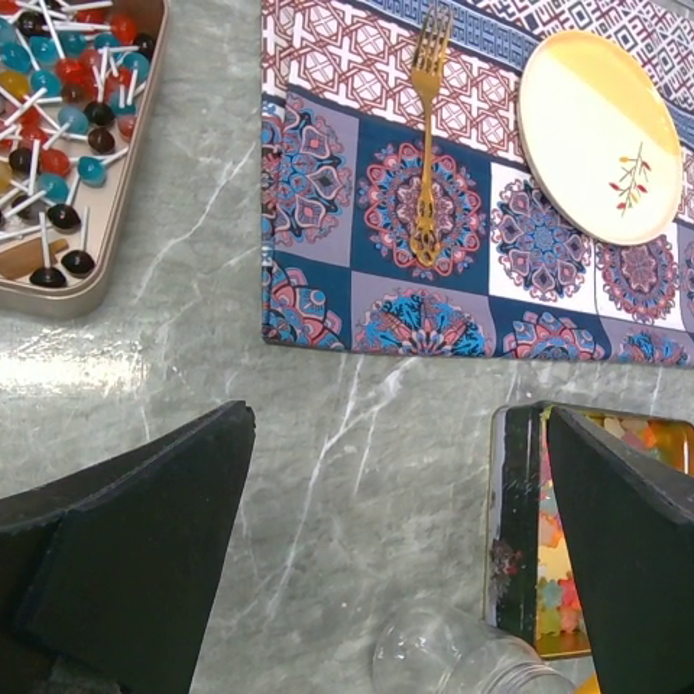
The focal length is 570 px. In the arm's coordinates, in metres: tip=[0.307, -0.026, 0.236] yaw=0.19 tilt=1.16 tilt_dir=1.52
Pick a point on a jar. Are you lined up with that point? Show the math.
Jar: pixel (434, 649)
Where the gripper would land, going straight down: (236, 446)
Offset right in the picture ≈ 0.143 m
Offset up in the picture ≈ -0.133 m
Picture right, in the arm's axes = (cos(yaw), sin(yaw)) = (cos(0.19), sin(0.19)) = (0.982, 0.189)
Picture up, in the arm's axes = (-sin(yaw), cos(yaw)) = (-0.189, 0.982)
Move = offset right * picture right + offset up * picture up = 0.143 * (0.982, 0.189) + (-0.133) * (-0.189, 0.982) = (0.166, -0.104) m
New position = tip + move = (0.307, -0.026) + (0.166, -0.104) = (0.473, -0.130) m
Length of the move = sqrt(0.166^2 + (-0.104)^2) = 0.196 m
Lined up (within 0.02 m)? 0.196 >= 0.02, so no
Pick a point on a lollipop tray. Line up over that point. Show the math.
Lollipop tray: pixel (39, 216)
Where the gripper would land, going straight down: (236, 446)
Offset right in the picture ≈ -0.116 m
Offset up in the picture ≈ 0.118 m
Picture right, in the arm's axes = (cos(yaw), sin(yaw)) = (cos(0.19), sin(0.19)) = (0.982, 0.189)
Picture up, in the arm's axes = (-sin(yaw), cos(yaw)) = (-0.189, 0.982)
Move = offset right * picture right + offset up * picture up = -0.116 * (0.982, 0.189) + 0.118 * (-0.189, 0.982) = (-0.136, 0.094) m
New position = tip + move = (0.307, -0.026) + (-0.136, 0.094) = (0.171, 0.068) m
Length of the move = sqrt((-0.136)^2 + 0.094^2) = 0.165 m
Lined up before the move (within 0.02 m)? 0.165 >= 0.02, so no
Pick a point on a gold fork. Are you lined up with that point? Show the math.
Gold fork: pixel (428, 61)
Where the gripper would land, going straight down: (236, 446)
Offset right in the picture ≈ 0.121 m
Offset up in the picture ≈ 0.308 m
Picture right, in the arm's axes = (cos(yaw), sin(yaw)) = (cos(0.19), sin(0.19)) = (0.982, 0.189)
Picture up, in the arm's axes = (-sin(yaw), cos(yaw)) = (-0.189, 0.982)
Move = offset right * picture right + offset up * picture up = 0.121 * (0.982, 0.189) + 0.308 * (-0.189, 0.982) = (0.061, 0.325) m
New position = tip + move = (0.307, -0.026) + (0.061, 0.325) = (0.368, 0.299) m
Length of the move = sqrt(0.061^2 + 0.325^2) = 0.331 m
Lined up (within 0.02 m)? 0.331 >= 0.02, so no
